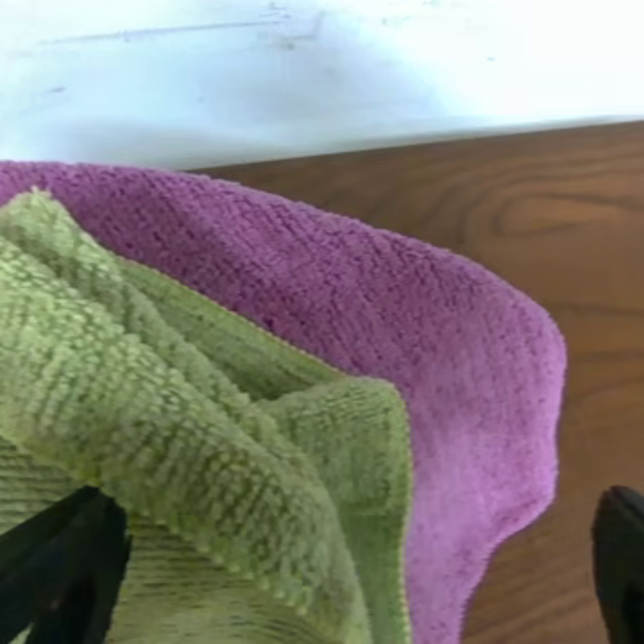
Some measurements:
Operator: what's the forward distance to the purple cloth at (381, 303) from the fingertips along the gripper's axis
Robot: It's 9.3 centimeters.
